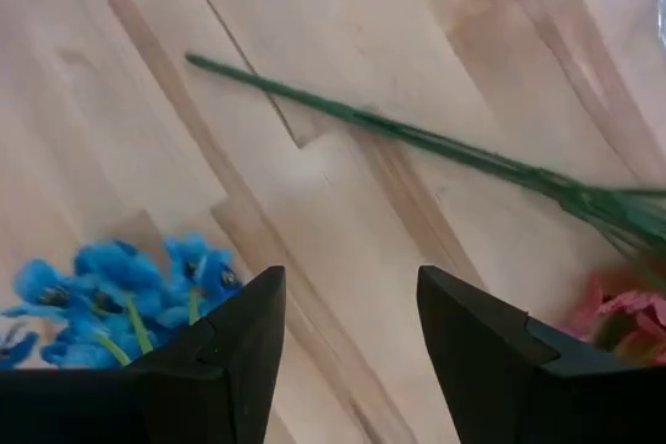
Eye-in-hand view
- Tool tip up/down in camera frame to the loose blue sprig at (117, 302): down
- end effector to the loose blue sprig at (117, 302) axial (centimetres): 5.6
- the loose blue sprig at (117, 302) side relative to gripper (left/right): left
